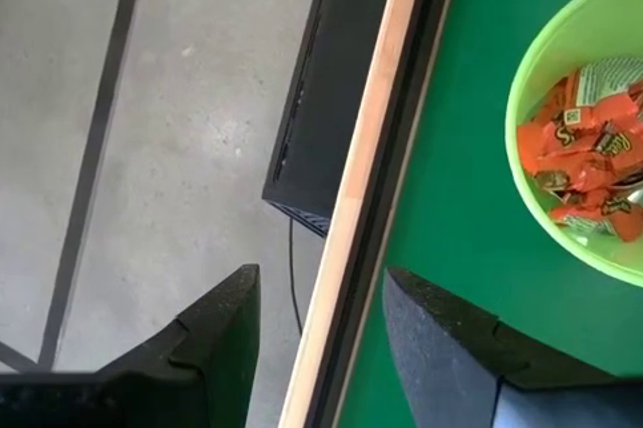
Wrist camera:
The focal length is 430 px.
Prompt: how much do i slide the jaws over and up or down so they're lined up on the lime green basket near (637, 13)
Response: Right 16.3cm / up 7.4cm

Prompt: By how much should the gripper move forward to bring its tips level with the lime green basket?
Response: 13.5cm

